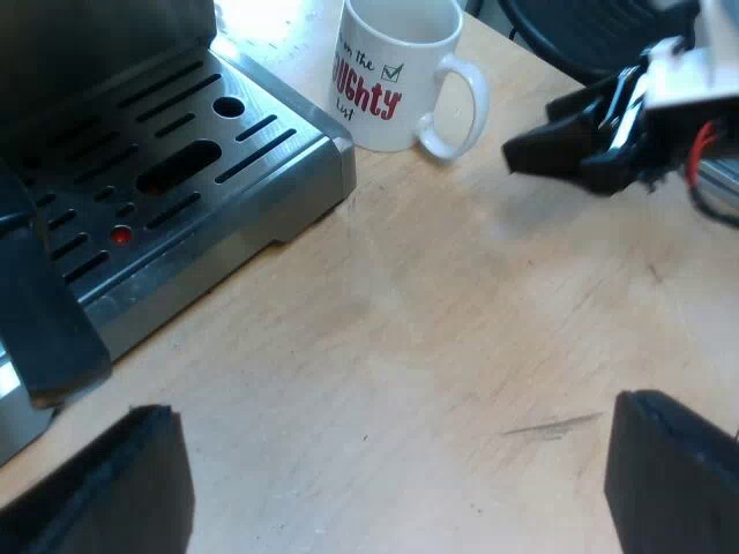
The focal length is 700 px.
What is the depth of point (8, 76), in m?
0.36
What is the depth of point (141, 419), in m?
0.11
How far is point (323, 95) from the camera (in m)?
0.54
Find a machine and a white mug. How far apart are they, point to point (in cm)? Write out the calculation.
Machine: at (40, 323), depth ≈ 17.0 cm
White mug: at (393, 75), depth ≈ 45.6 cm
Offset across the image ≈ 17.5 cm
Depth offset = 45.6 − 17.0 = 28.6 cm
Distance = √(offset across the image² + depth offset²) = √(17.5² + 28.6²) = 33.5 cm
